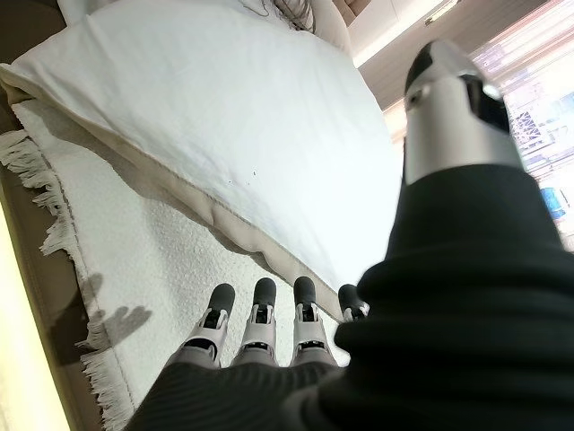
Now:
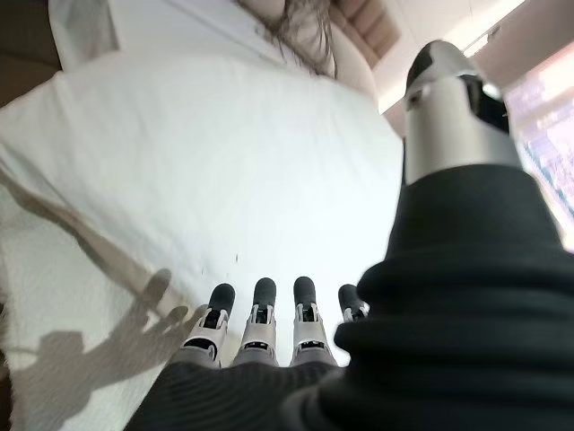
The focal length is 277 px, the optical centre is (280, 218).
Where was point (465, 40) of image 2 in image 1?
[437, 3]
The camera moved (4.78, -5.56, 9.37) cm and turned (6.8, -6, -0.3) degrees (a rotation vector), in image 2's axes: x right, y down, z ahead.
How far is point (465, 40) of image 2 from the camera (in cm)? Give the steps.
Match in image 1: (437, 3)
Lens distortion: small
With the camera's turn undone = (437, 3) rotated by (-6.8, 6, 0.3) degrees = (464, 41)
Shift in x = 464 − 465 = -1 px, too small to triangulate
Depth ≈ 193.8 cm
